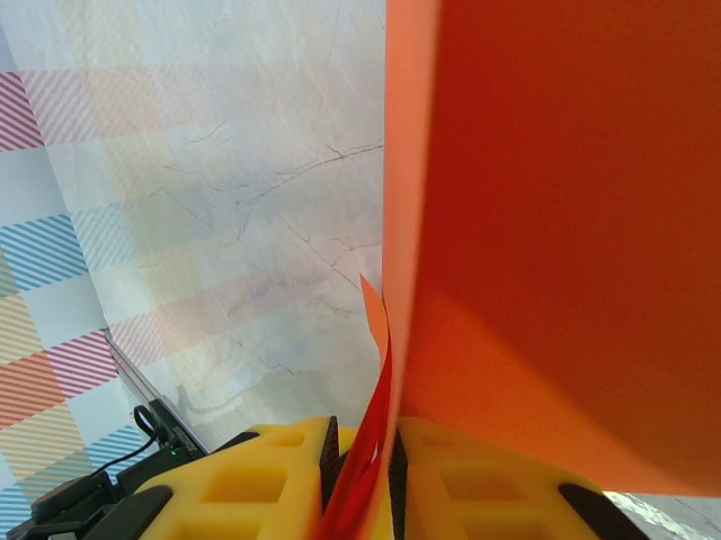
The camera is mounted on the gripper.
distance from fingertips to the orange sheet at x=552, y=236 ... 2.2 in
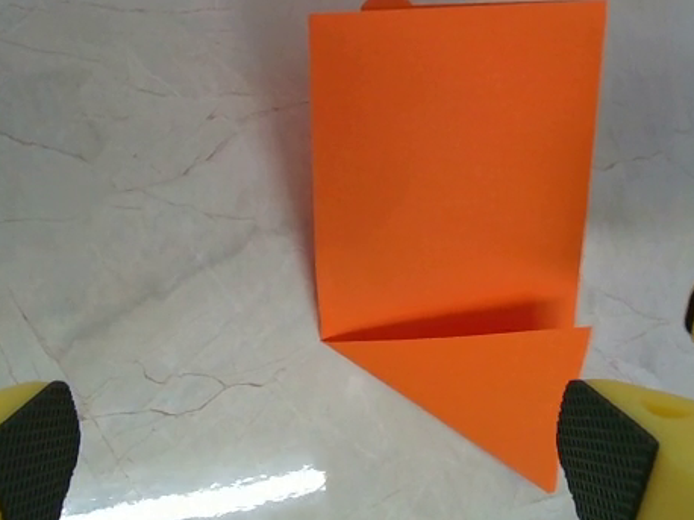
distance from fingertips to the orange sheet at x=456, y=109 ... 4.4 in
